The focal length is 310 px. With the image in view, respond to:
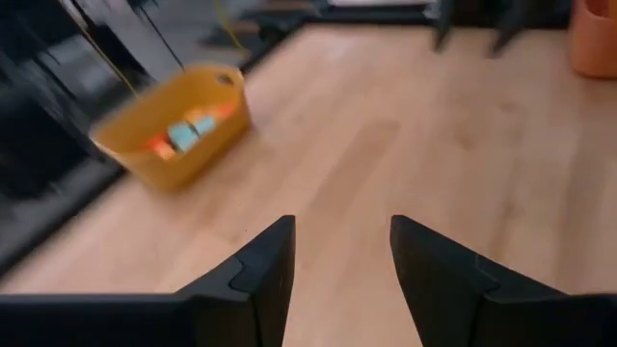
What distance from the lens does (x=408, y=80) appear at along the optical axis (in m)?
0.490

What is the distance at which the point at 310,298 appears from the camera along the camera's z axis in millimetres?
287

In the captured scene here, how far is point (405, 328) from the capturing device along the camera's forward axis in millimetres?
253

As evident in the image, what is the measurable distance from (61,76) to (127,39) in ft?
2.884

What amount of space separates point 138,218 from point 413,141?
37.1cm

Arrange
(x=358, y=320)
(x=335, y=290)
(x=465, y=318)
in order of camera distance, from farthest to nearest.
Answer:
(x=335, y=290), (x=358, y=320), (x=465, y=318)

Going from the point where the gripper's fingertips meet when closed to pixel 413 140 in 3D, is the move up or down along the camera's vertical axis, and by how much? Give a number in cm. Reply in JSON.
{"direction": "up", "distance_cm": 6.6}

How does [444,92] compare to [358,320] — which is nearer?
[358,320]

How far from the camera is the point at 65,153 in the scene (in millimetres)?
2235

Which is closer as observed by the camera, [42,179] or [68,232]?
[68,232]

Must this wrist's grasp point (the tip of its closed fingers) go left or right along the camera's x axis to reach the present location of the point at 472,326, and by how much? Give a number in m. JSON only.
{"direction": "right", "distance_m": 0.021}

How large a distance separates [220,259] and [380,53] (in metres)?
0.449

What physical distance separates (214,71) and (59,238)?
0.323m

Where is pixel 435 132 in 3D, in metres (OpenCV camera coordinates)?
(0.158, -0.057, 0.398)

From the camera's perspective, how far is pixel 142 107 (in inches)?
18.75

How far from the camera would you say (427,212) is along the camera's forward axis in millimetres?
322

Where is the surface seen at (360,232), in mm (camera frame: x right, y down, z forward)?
(50, 58, 323)

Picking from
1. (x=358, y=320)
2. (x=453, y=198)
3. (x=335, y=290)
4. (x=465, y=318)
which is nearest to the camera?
(x=465, y=318)

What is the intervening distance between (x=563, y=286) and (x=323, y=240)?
0.677 feet

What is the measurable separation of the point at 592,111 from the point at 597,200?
140mm

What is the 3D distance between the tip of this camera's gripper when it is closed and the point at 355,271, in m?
0.201

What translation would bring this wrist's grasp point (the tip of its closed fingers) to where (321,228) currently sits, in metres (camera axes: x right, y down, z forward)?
(0.001, 0.037, 0.227)

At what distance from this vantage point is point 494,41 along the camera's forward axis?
199 millimetres

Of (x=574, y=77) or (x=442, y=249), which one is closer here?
(x=442, y=249)

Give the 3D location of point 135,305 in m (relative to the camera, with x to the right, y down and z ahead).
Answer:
(-0.020, 0.014, 0.035)

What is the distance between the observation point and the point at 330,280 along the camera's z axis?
0.295 metres

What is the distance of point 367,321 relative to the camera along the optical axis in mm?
263
